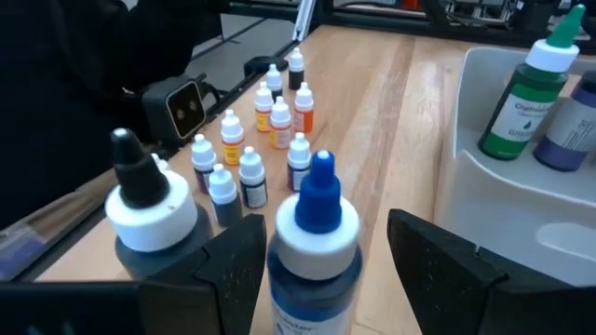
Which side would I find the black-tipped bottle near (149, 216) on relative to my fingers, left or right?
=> left
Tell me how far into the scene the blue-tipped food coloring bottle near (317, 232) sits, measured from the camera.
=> 3.5 inches
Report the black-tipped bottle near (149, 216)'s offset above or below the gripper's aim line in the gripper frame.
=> up 0.3 inches
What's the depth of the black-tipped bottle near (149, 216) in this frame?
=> 3.8 inches
